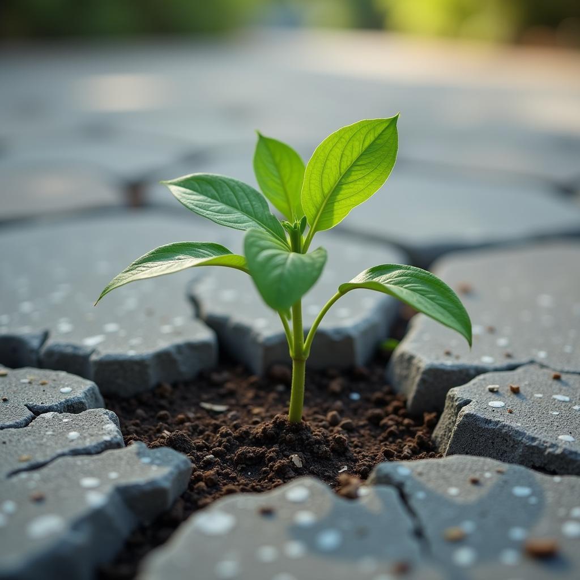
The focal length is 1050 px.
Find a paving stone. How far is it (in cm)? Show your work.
Location: (336, 328)
Edge pixels: (207, 322), (391, 298)
Size in pixels = sqrt((391 - 207)**2 + (322 - 298)**2) = 186 px
Physical size ~ 8.7 cm
Distance = focal length * physical size / size in pixels = 1050 * 8.7 / 186 = 49.1 cm
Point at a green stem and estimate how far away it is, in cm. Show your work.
Location: (297, 347)
Edge pixels: (297, 229), (297, 422)
Size in pixels = 422 - 229 = 193 px
Physical size ~ 6.9 cm
Distance = focal length * physical size / size in pixels = 1050 * 6.9 / 193 = 37.5 cm
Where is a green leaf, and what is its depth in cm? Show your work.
Location: (175, 261)
Edge pixels: (102, 290), (242, 256)
Size in pixels = sqrt((242 - 102)**2 + (290 - 256)**2) = 144 px
Physical size ~ 4.9 cm
Distance = focal length * physical size / size in pixels = 1050 * 4.9 / 144 = 35.7 cm
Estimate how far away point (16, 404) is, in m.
0.392
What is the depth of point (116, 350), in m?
0.445
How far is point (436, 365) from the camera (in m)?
0.431
